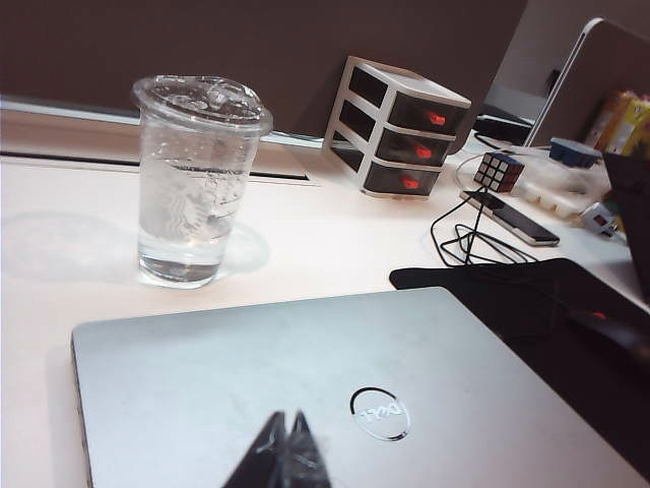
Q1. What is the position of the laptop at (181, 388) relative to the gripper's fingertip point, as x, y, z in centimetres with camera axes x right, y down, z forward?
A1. (-7.7, 4.3, 16.7)

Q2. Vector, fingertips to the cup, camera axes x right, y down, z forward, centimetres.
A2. (-7.3, -11.5, 20.0)

